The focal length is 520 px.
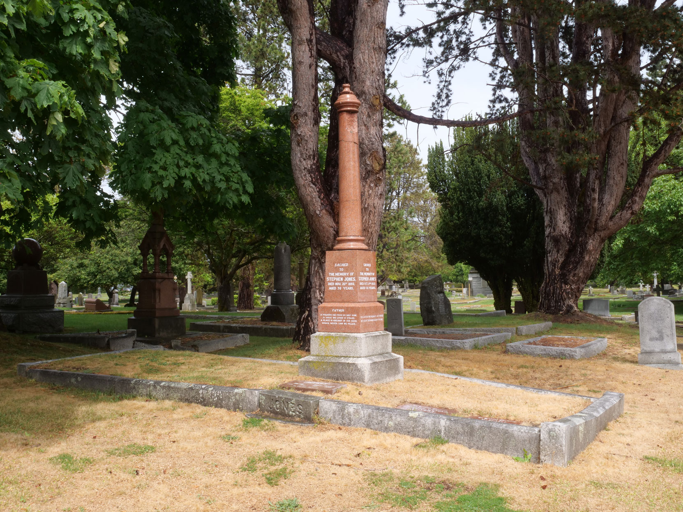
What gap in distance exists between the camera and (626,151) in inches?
594

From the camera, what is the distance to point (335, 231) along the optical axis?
10.0 metres

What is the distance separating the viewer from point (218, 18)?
528 inches

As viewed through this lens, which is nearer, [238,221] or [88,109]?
[88,109]

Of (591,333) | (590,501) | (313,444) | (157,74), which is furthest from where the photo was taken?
(591,333)

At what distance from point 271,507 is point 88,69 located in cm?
540

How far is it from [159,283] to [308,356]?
6.92m

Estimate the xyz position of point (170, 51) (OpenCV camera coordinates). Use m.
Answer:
(-3.74, -4.48, 11.41)

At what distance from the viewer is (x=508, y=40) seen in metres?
18.7

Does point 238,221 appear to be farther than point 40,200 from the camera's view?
Yes

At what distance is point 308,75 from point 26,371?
22.9ft

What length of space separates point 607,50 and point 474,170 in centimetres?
937

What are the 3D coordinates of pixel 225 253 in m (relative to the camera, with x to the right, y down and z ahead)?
(-5.54, -0.14, 24.88)

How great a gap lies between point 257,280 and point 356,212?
30.3 meters

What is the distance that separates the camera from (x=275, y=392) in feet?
19.6

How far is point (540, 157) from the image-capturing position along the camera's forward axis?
55.7ft

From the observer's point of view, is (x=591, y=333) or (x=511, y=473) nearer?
(x=511, y=473)

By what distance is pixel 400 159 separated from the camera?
27.4 meters

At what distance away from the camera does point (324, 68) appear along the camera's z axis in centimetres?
1961

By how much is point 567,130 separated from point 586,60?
182cm

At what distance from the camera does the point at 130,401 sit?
6.52 m

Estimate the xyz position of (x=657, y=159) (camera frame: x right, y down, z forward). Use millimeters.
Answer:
(9096, -2793, 15000)

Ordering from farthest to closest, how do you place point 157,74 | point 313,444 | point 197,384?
point 157,74 > point 197,384 > point 313,444
